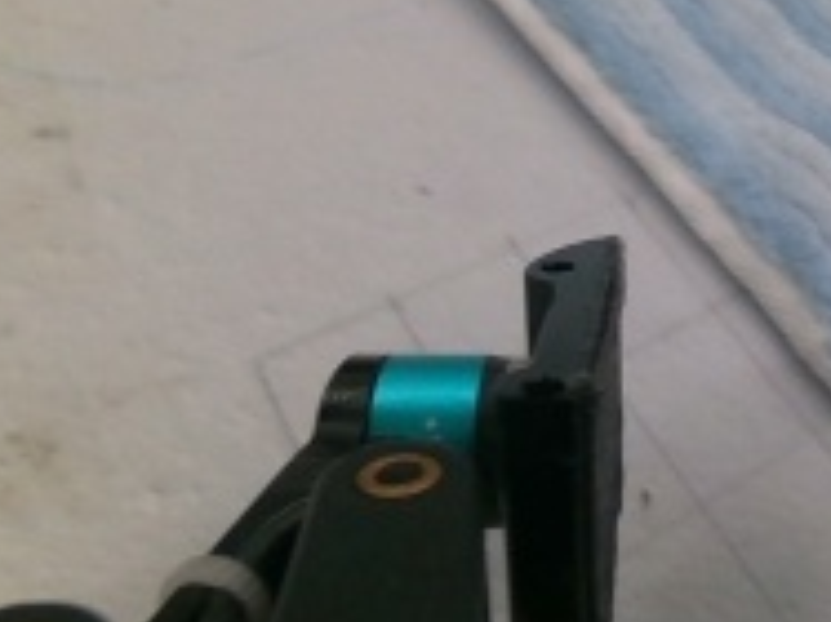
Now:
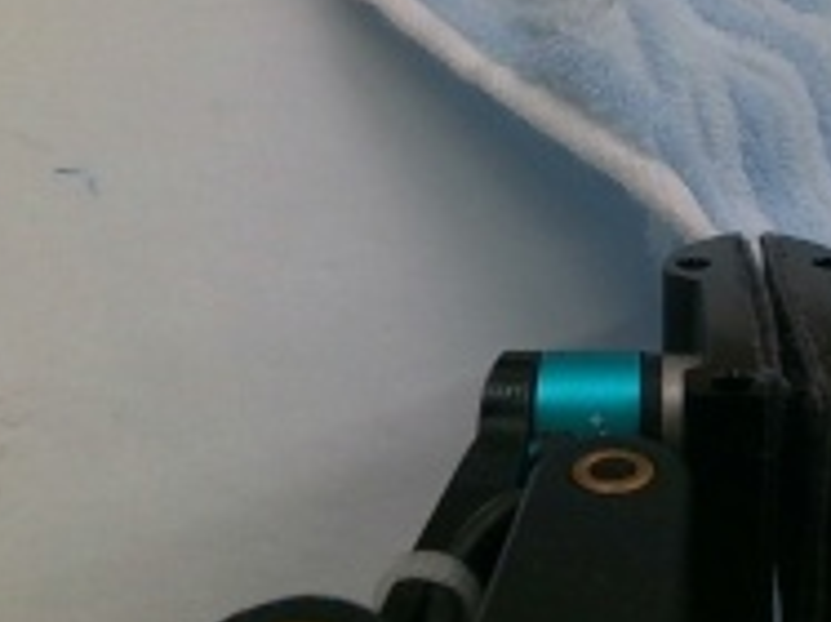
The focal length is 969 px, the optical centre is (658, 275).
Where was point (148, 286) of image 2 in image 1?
out of view
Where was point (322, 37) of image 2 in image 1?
out of view
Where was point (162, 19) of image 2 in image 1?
out of view
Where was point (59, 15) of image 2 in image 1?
out of view
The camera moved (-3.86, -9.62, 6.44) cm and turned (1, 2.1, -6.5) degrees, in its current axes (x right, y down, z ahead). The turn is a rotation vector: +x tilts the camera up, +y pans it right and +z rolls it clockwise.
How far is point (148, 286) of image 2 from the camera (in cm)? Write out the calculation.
In image 1: out of view, so can't triangulate
Estimated depth ≈ 12.5 cm
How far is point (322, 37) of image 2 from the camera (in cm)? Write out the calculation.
In image 1: out of view, so can't triangulate
Estimated depth ≈ 15.9 cm
